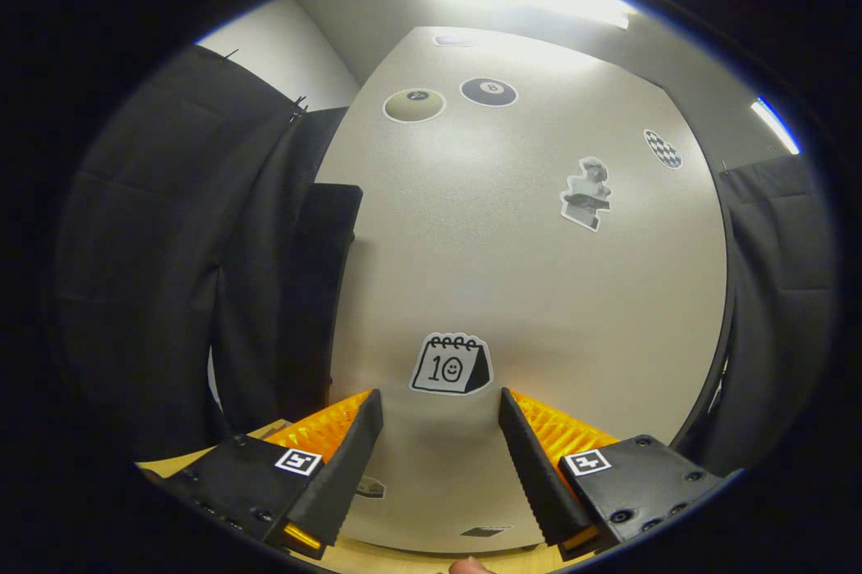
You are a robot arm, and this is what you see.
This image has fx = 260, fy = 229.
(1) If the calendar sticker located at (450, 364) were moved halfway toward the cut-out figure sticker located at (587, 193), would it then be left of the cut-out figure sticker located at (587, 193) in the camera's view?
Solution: Yes.
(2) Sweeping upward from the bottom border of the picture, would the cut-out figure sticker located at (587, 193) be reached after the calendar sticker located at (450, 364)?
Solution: Yes.
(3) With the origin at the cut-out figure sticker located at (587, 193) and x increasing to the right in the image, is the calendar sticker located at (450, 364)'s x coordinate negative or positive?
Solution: Negative.
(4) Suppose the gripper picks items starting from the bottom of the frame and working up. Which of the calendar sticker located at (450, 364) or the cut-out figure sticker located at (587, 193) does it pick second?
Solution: The cut-out figure sticker.
